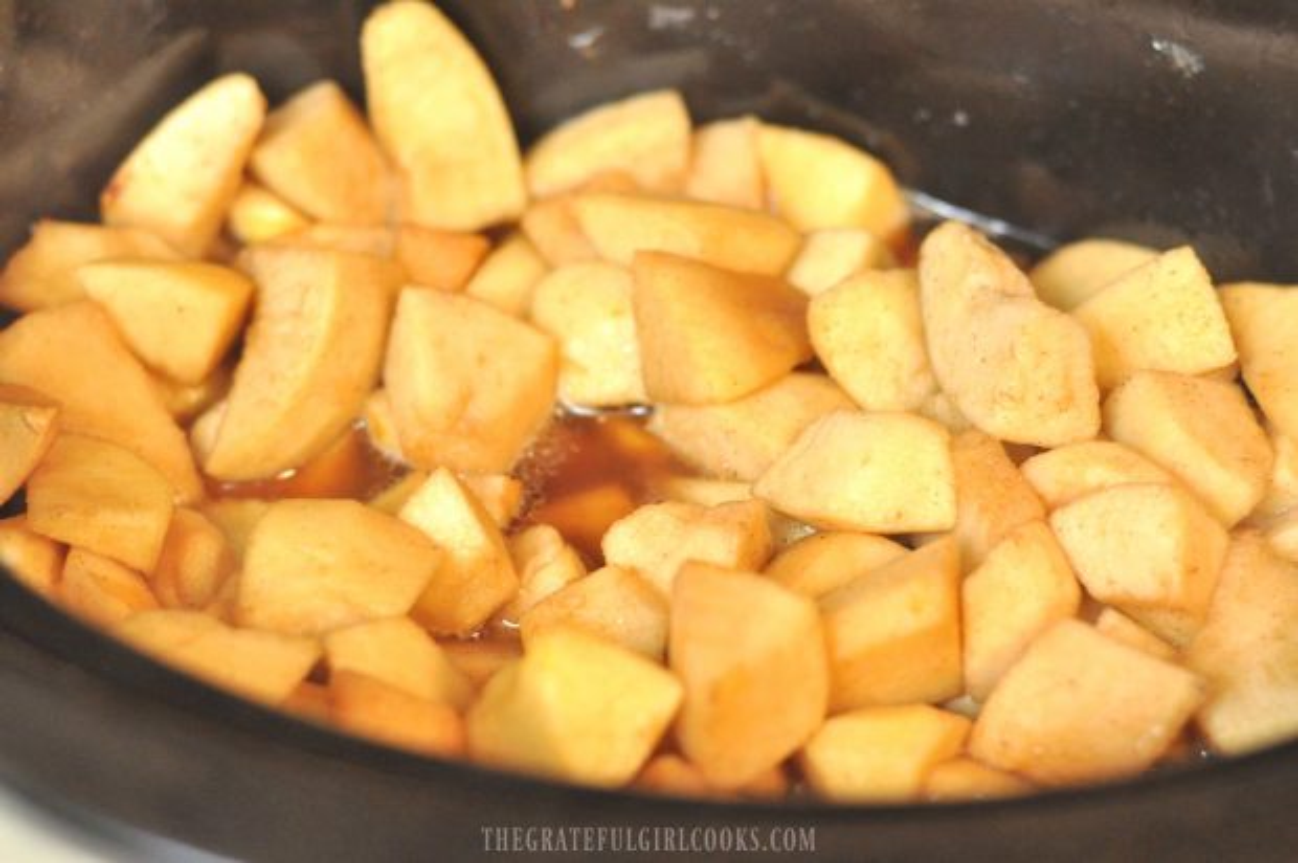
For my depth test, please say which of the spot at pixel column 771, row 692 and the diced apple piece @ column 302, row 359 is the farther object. The diced apple piece @ column 302, row 359 is deeper.
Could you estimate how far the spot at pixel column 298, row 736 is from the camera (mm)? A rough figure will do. Approximately 360 millimeters.
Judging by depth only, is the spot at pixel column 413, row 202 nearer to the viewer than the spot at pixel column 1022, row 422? Nope.
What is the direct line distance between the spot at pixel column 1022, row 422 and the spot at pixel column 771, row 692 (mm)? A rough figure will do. Roughly 80 millimeters.
